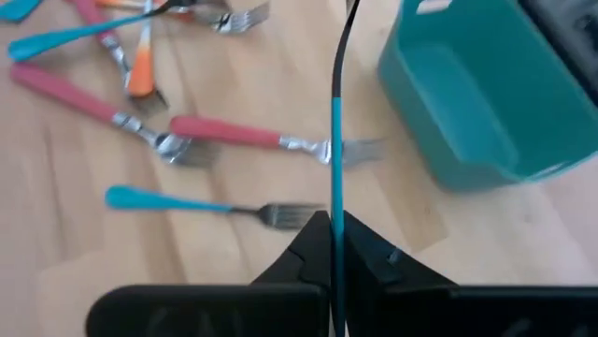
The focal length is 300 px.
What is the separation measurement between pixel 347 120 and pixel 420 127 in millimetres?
73

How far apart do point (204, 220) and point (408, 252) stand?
17.8 centimetres

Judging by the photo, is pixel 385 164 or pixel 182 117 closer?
pixel 182 117

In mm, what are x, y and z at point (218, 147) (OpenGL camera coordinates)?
(-73, 19, -266)

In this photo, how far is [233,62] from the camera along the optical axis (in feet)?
0.985

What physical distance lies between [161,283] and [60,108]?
167 mm

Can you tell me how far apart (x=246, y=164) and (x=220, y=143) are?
2.9 cm

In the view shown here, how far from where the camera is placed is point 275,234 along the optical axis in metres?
0.249

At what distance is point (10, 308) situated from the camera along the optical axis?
0.640 ft

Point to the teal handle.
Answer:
(337,140)

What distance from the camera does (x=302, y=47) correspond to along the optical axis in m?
0.327

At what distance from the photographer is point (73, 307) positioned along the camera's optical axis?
20.2 cm

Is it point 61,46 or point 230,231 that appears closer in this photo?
point 230,231

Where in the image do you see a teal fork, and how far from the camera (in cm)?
[202, 203], 24.5 cm

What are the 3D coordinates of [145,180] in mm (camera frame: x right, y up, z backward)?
(-126, -9, -243)

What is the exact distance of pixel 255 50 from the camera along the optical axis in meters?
0.312

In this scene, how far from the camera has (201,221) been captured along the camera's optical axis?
0.790 feet

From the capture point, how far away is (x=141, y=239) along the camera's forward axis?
0.743 ft

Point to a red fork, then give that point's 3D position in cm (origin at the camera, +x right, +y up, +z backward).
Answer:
(271, 139), at (-2.7, 2.7, -27.7)

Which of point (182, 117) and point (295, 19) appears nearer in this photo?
point (182, 117)
